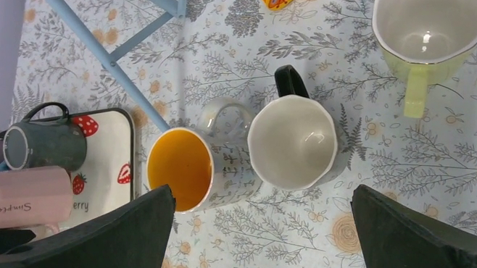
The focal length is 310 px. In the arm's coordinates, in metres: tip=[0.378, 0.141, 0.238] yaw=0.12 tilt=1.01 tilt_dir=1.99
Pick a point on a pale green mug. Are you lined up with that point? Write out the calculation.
Pale green mug: pixel (433, 14)
Going straight down, the gripper lands at: (351, 180)
Error right in the image ≈ 0.090 m
Error up in the image ≈ 0.177 m
Image right, in the arm's axes = (cos(yaw), sin(yaw)) = (cos(0.12), sin(0.12)) = (0.993, 0.120)
Image up, in the arm's axes = (-sin(yaw), cos(yaw)) = (-0.120, 0.993)
Move = error right × image right + error up × image up = 0.090 × (0.993, 0.120) + 0.177 × (-0.120, 0.993) = (0.068, 0.187) m
New position = tip + move = (0.378, 0.141) + (0.068, 0.187) = (0.446, 0.328) m
Distance to move = √(0.068² + 0.187²) = 0.199 m
Lined up (within 0.02 m)? 0.199 ≥ 0.02, so no
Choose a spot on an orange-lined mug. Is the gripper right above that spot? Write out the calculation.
Orange-lined mug: pixel (198, 157)
Going straight down, the gripper lands at: (351, 180)
Error right in the image ≈ -0.170 m
Error up in the image ≈ 0.030 m
Image right, in the arm's axes = (cos(yaw), sin(yaw)) = (cos(0.12), sin(0.12)) = (0.993, 0.120)
Image up, in the arm's axes = (-sin(yaw), cos(yaw)) = (-0.120, 0.993)
Move = error right × image right + error up × image up = -0.170 × (0.993, 0.120) + 0.030 × (-0.120, 0.993) = (-0.172, 0.009) m
New position = tip + move = (0.378, 0.141) + (-0.172, 0.009) = (0.206, 0.150) m
Distance to move = √((-0.172)² + 0.009²) = 0.172 m
Lined up (within 0.02 m)? 0.172 ≥ 0.02, so no
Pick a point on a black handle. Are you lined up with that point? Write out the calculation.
Black handle: pixel (289, 82)
Going straight down, the gripper lands at: (351, 180)
Error right in the image ≈ -0.035 m
Error up in the image ≈ 0.092 m
Image right, in the arm's axes = (cos(yaw), sin(yaw)) = (cos(0.12), sin(0.12)) = (0.993, 0.120)
Image up, in the arm's axes = (-sin(yaw), cos(yaw)) = (-0.120, 0.993)
Move = error right × image right + error up × image up = -0.035 × (0.993, 0.120) + 0.092 × (-0.120, 0.993) = (-0.046, 0.087) m
New position = tip + move = (0.378, 0.141) + (-0.046, 0.087) = (0.332, 0.228) m
Distance to move = √((-0.046)² + 0.087²) = 0.098 m
Lined up (within 0.02 m)? 0.098 ≥ 0.02, so no
